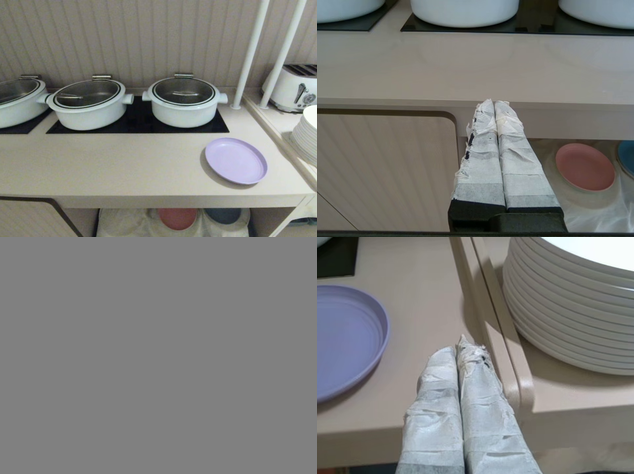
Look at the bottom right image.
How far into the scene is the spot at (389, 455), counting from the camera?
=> 344 millimetres
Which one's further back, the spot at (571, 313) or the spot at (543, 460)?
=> the spot at (543, 460)
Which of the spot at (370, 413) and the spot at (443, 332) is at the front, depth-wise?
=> the spot at (370, 413)
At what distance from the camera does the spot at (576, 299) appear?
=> 313 millimetres
